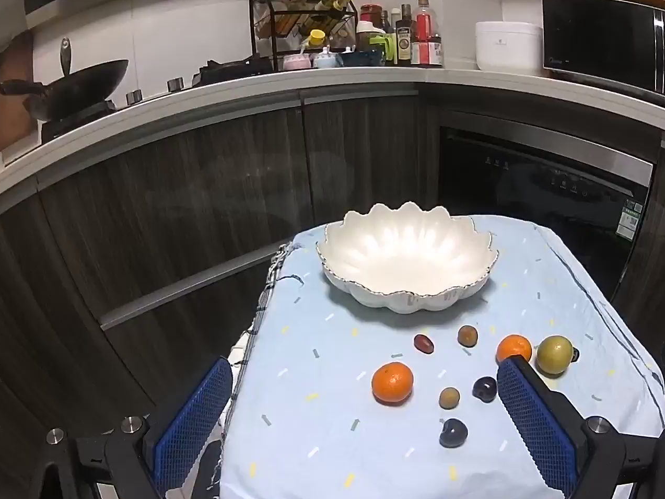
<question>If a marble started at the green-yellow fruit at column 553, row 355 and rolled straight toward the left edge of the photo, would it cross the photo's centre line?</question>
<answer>Yes</answer>
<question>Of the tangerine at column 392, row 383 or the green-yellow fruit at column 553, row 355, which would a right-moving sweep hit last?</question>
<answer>The green-yellow fruit</answer>
